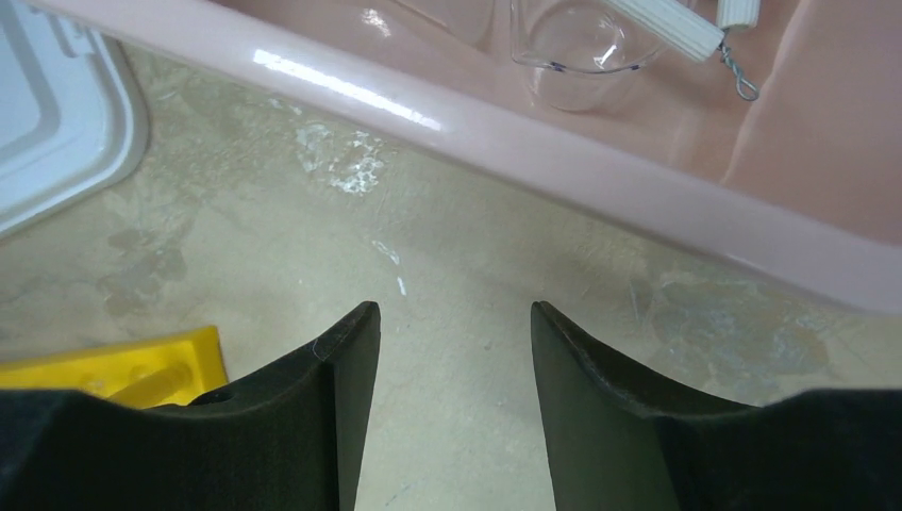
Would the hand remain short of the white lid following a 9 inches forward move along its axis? No.
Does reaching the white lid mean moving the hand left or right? Left.
